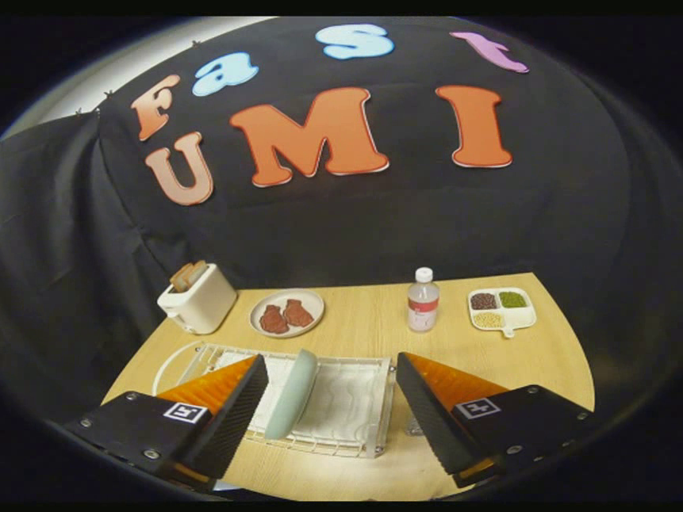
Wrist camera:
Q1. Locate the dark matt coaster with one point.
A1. I can't spot any dark matt coaster.

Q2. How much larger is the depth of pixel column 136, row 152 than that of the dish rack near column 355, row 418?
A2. 0.275 m.

